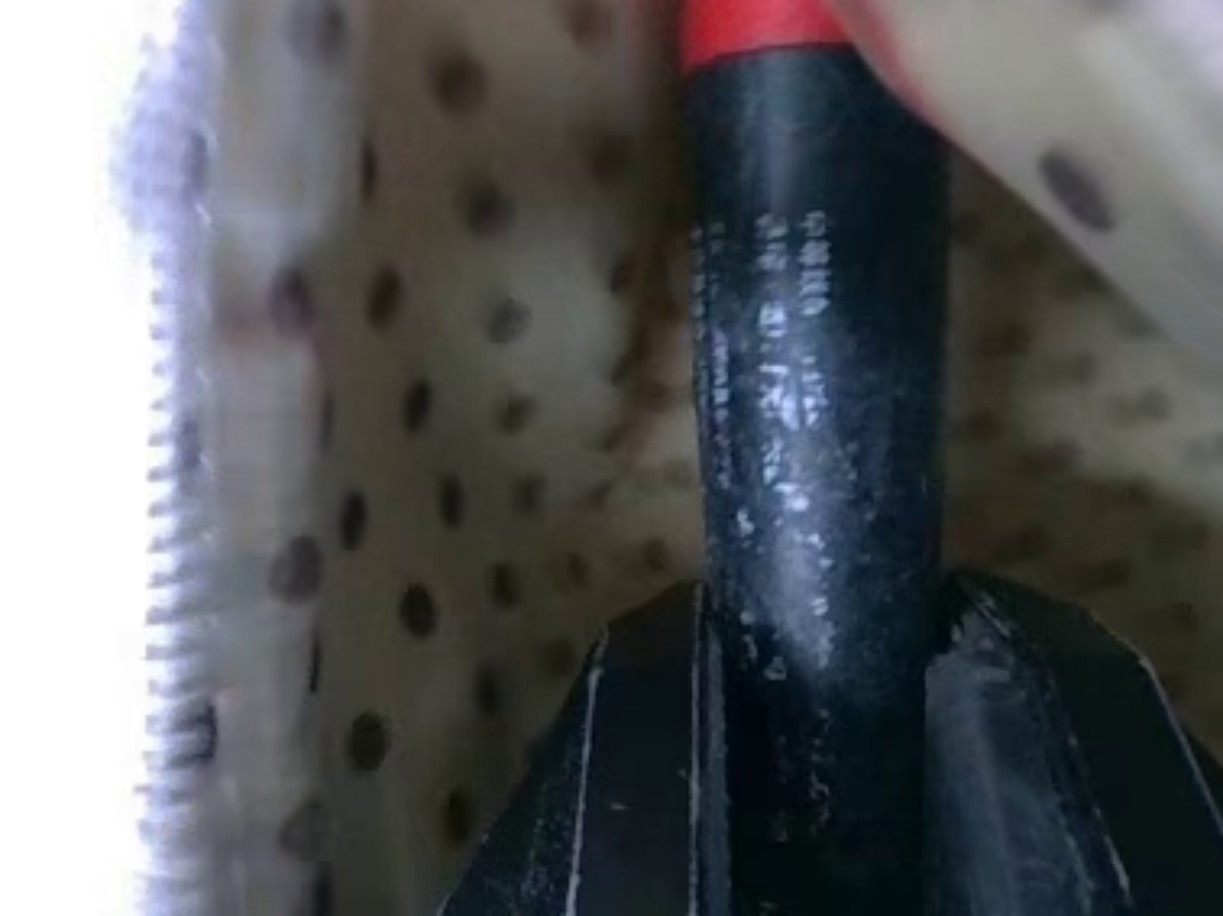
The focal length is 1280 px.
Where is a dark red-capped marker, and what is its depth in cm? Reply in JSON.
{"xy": [820, 176], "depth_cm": 7.7}
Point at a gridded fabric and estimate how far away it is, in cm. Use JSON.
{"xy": [461, 328], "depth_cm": 9.1}
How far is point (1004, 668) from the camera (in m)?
0.080
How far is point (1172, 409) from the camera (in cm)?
11.3
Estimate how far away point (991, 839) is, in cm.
6.7
